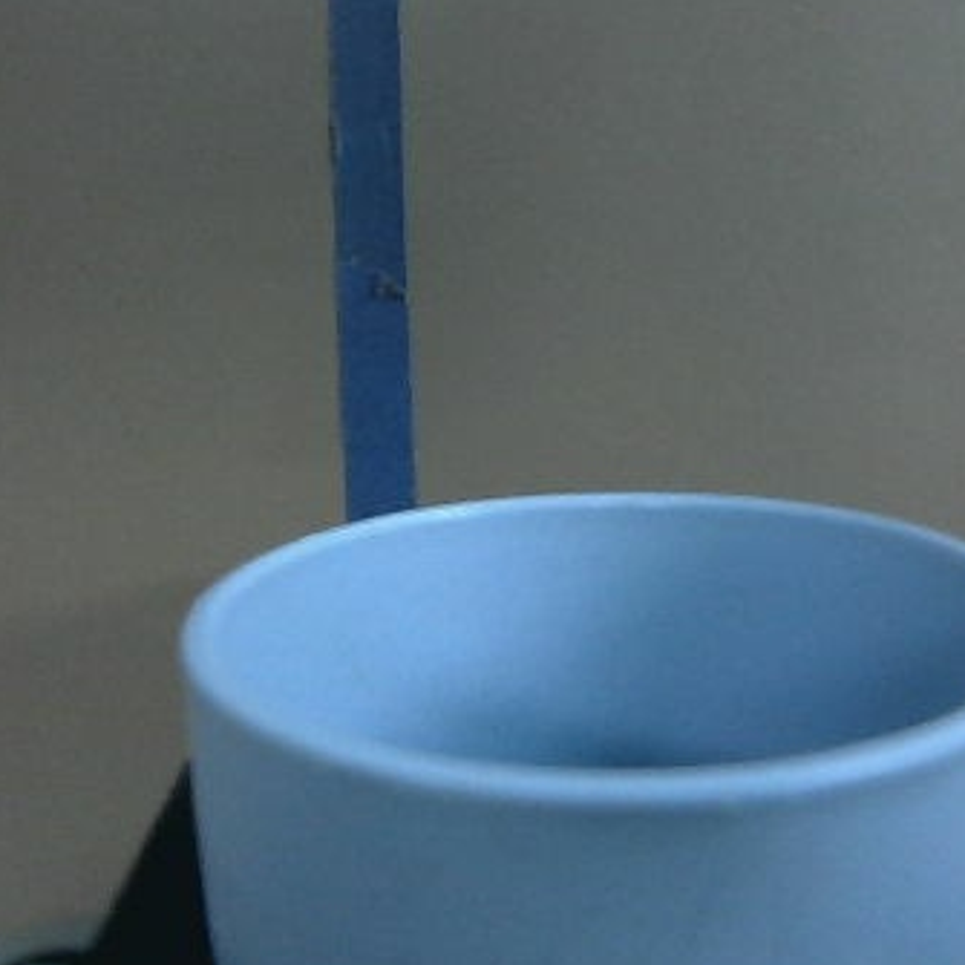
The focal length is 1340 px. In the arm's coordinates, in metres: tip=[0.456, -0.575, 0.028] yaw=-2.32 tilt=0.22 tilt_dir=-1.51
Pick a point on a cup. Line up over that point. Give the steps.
Cup: pixel (577, 744)
Spot straight below the gripper: (595, 797)
Offset right in the picture ≈ 0.000 m
Offset up in the picture ≈ 0.004 m
Picture right, in the arm's axes = (cos(yaw), sin(yaw)) = (cos(-2.32), sin(-2.32)) = (-0.681, -0.732)
Picture up, in the arm's axes = (-sin(yaw), cos(yaw)) = (0.732, -0.681)
Move = offset right × picture right + offset up × picture up = 0.000 × (-0.681, -0.732) + 0.004 × (0.732, -0.681) = (0.003, -0.003) m
New position = tip + move = (0.456, -0.575) + (0.003, -0.003) = (0.459, -0.578) m
Length of the move = √(0.003² + (-0.003)²) = 0.004 m
Lined up before moving (within 0.02 m)? 0.004 < 0.02, so yes
